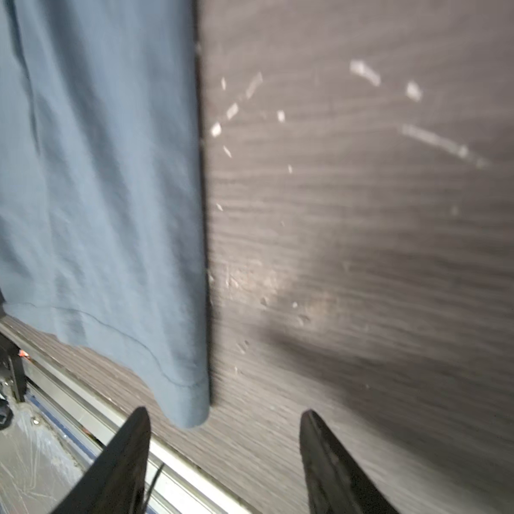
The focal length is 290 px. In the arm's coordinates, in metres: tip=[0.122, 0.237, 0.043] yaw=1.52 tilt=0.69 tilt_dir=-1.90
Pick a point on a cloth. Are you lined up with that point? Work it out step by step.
Cloth: at (75, 81)
Where the gripper would land if lowered vertically: (270, 373)
Gap right in the picture ≈ -0.095 m
Gap up in the picture ≈ 0.110 m
Picture right, in the arm's axes = (cos(yaw), sin(yaw)) = (cos(1.52), sin(1.52)) = (0.051, 0.999)
Picture up, in the arm's axes = (-sin(yaw), cos(yaw)) = (-0.999, 0.051)
Move = gap right × picture right + gap up × picture up = -0.095 × (0.051, 0.999) + 0.110 × (-0.999, 0.051) = (-0.115, -0.089) m
New position = tip + move = (0.122, 0.237) + (-0.115, -0.089) = (0.007, 0.148) m
Length of the move = √((-0.115)² + (-0.089)²) = 0.145 m
Lined up (within 0.02 m)? 0.145 ≥ 0.02, so no
